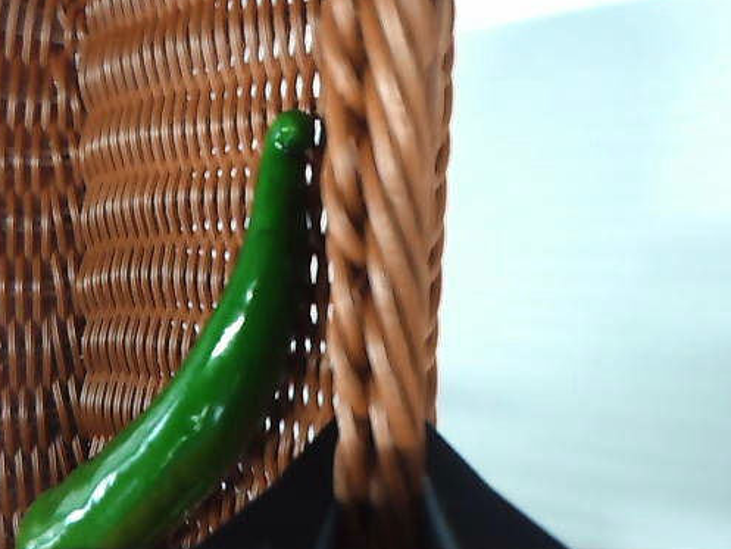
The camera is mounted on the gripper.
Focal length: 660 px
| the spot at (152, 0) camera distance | 223 mm |
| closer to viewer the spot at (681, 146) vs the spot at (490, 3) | the spot at (681, 146) |
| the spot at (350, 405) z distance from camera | 100 mm |
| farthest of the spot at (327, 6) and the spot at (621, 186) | the spot at (621, 186) |
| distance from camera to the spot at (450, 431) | 300 mm |
